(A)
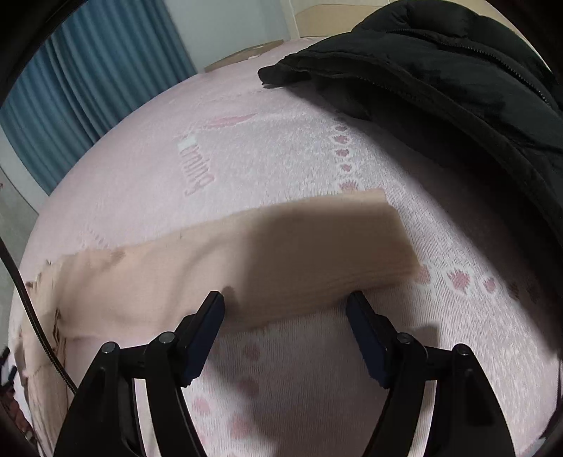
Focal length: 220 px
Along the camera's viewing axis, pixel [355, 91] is 161 millimeters out.
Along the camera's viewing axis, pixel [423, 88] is 81 millimeters out.
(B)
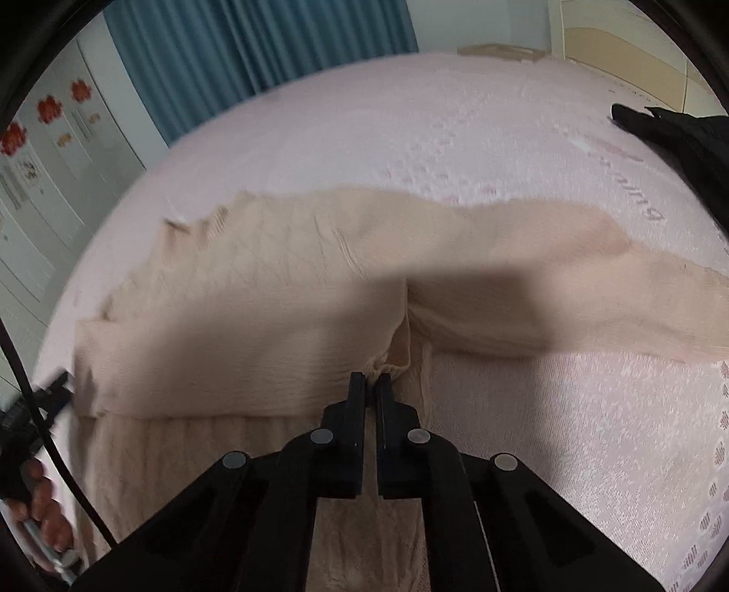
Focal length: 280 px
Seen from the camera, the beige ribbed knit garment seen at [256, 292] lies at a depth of 172 millimeters.
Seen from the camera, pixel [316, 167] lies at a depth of 282 millimeters.
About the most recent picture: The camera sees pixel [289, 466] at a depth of 63 millimeters.
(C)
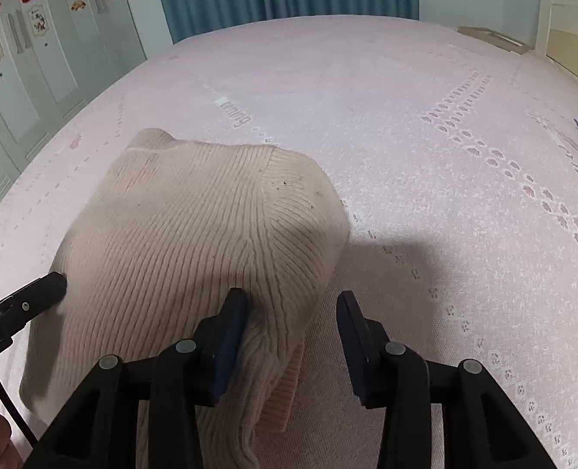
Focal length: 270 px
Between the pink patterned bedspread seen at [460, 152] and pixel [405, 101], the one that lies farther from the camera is pixel [405, 101].
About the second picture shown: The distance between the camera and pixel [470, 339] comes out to 133 millimeters.
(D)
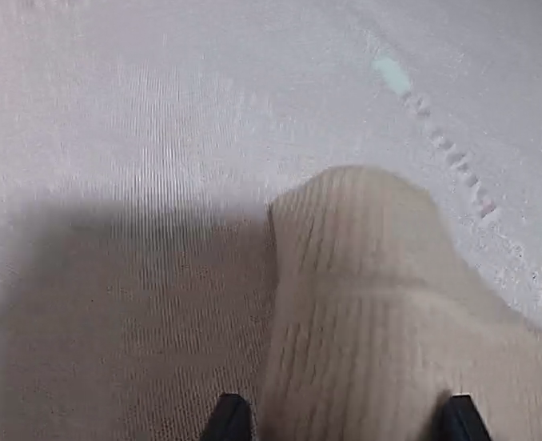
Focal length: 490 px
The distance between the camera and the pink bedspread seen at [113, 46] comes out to 214 millimeters.
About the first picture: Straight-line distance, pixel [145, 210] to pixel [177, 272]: 119 millimeters.
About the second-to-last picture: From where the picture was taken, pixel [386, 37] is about 583 millimeters away.
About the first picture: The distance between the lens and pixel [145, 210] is 206 millimeters.
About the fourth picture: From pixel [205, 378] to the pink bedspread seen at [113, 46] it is 158 millimeters.
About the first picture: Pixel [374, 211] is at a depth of 132 millimeters.
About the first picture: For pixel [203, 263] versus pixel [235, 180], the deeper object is pixel [235, 180].
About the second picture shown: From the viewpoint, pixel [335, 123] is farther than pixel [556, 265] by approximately 226 millimeters.
